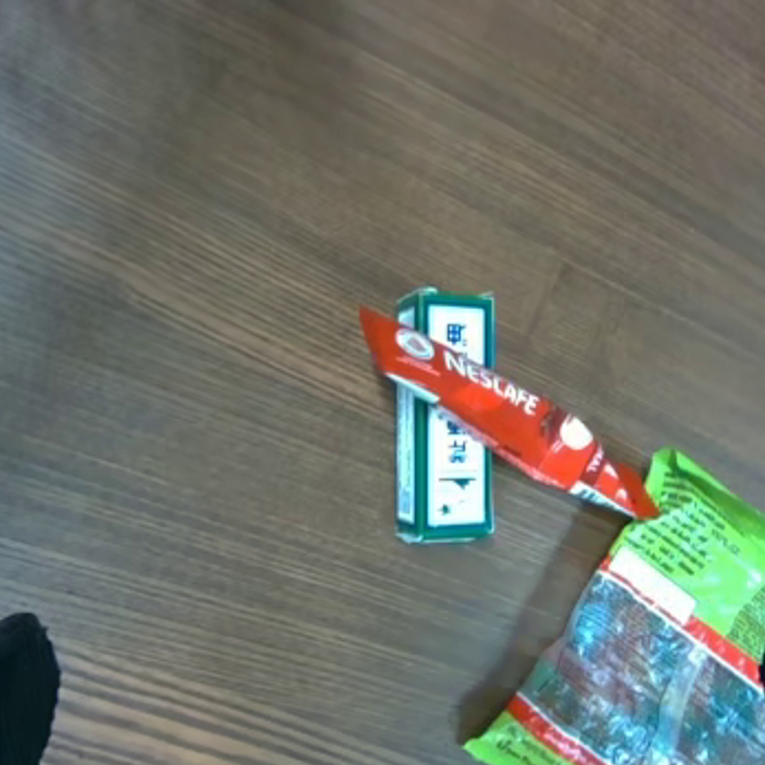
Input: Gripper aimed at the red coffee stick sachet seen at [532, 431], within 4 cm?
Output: No.
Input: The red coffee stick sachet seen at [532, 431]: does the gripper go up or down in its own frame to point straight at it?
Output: Down.
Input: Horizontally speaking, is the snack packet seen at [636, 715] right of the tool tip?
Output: Yes.
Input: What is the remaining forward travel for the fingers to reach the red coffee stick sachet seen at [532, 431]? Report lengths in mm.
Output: 178 mm.
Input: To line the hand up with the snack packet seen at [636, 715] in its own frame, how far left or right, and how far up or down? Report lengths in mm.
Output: 96 mm to the right, 186 mm down.
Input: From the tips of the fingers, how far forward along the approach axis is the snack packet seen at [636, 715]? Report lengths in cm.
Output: 14.5 cm.
